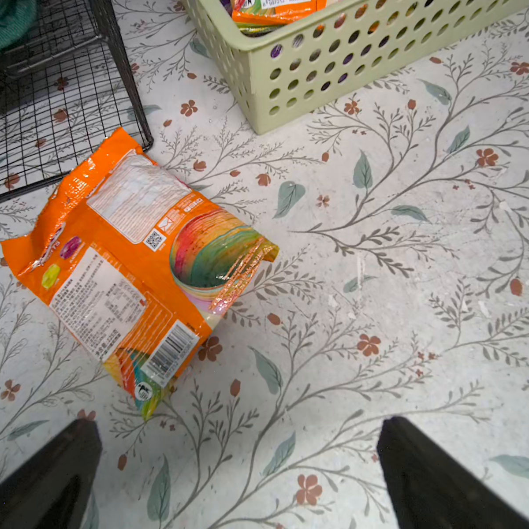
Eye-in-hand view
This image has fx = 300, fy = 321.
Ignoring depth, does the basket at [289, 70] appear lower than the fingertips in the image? No
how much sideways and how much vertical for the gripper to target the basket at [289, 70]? Right by 3.8 cm, then up by 10.7 cm
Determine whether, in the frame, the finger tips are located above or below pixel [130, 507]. Above
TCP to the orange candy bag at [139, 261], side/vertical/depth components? Left by 6.3 cm, then up by 0.1 cm, then forward by 11.3 cm
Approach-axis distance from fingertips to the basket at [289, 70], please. Approximately 17.5 cm
